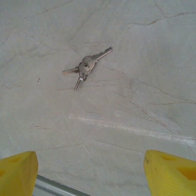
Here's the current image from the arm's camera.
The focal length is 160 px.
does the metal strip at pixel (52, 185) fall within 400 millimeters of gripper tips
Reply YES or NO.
YES

